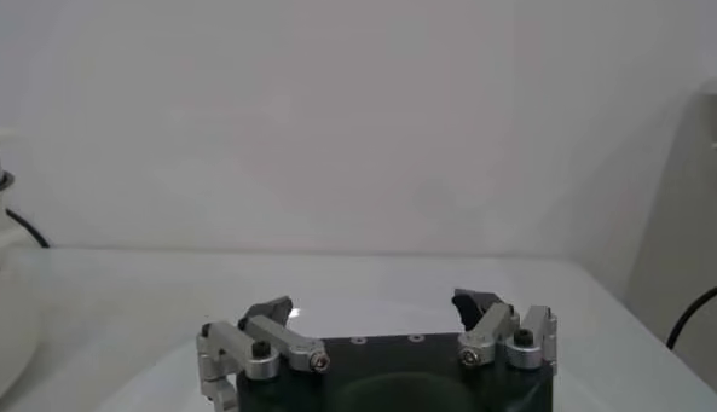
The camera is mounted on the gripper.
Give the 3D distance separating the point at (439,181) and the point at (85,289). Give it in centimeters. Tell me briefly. Approximately 43.2 centimetres.
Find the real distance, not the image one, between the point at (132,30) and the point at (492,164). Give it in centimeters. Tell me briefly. Just about 45.4 centimetres.
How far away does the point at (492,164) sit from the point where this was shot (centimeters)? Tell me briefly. Close to 47.9 centimetres.
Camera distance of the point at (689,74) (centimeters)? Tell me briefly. About 42.8 centimetres from the camera.
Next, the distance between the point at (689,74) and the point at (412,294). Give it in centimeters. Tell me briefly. 37.8 centimetres or so.
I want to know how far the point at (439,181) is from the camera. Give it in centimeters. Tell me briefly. 49.1 centimetres or so.
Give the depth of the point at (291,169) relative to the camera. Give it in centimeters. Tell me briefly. About 50.1 centimetres from the camera.
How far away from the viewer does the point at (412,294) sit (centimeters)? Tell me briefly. About 43.2 centimetres.
